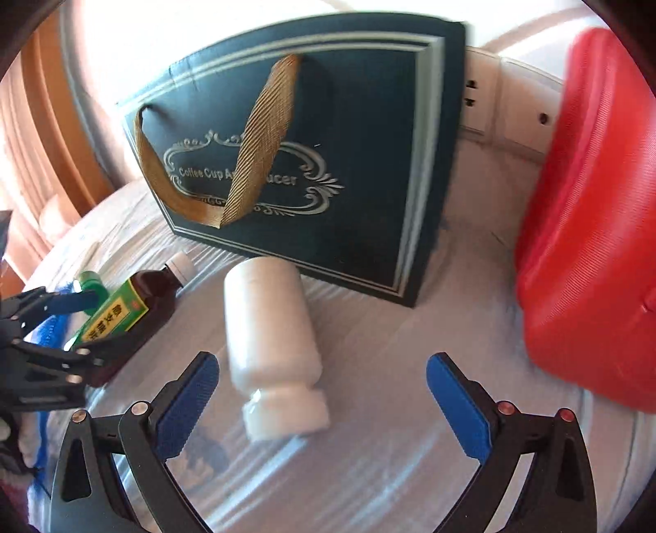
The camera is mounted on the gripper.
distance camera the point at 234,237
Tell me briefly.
Relative to the camera, the point at 234,237 sits at a depth of 196 mm.
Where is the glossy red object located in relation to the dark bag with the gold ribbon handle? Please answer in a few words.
To the right of the bag
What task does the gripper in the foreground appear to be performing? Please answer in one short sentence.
The gripper appears to be approaching the white bottle to pick it up.
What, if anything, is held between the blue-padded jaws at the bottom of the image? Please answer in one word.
Nothing
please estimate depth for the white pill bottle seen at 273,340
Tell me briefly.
The depth of the white pill bottle seen at 273,340 is 116 mm.
